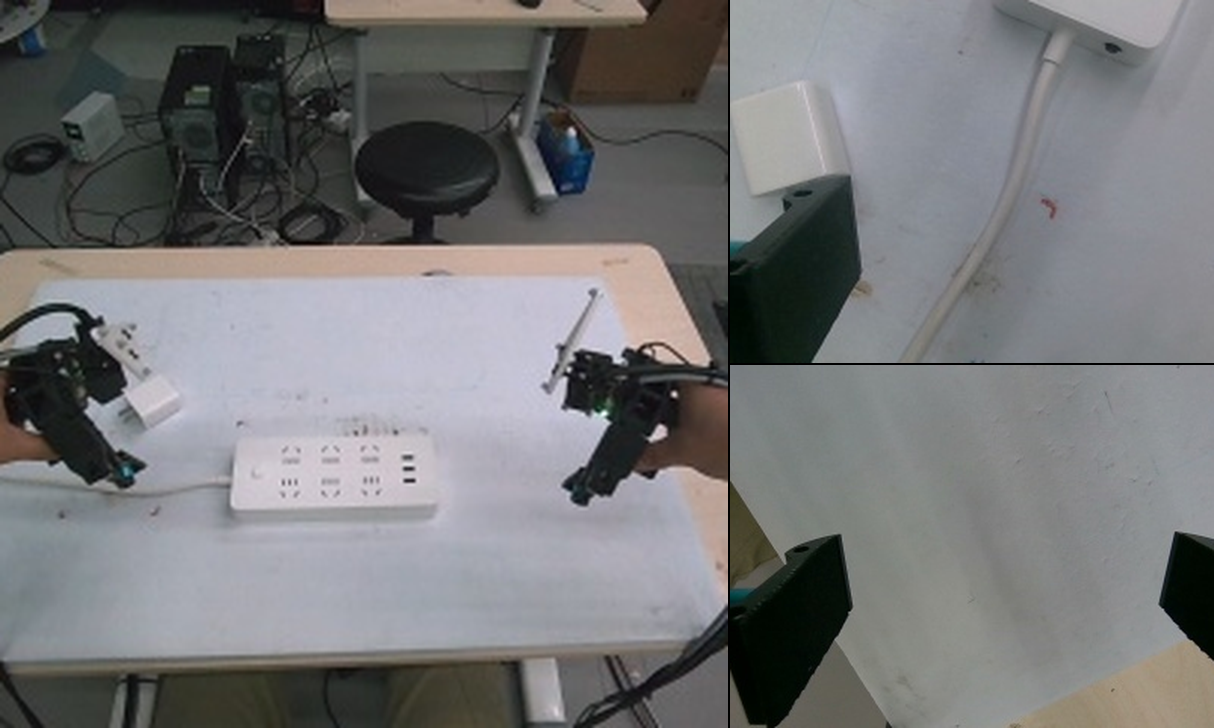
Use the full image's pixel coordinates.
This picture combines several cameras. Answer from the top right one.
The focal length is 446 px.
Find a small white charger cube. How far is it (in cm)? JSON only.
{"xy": [786, 136], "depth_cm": 21.7}
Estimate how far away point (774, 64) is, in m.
0.24
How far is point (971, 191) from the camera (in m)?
0.23
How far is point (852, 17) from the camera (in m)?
0.24
